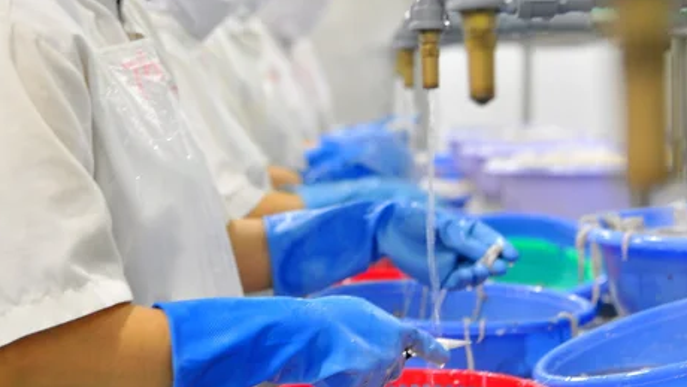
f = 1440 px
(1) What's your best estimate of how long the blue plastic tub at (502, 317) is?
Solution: 31 cm
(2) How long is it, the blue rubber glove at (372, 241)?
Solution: 31 cm
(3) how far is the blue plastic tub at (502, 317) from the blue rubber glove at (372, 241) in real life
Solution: 20 cm
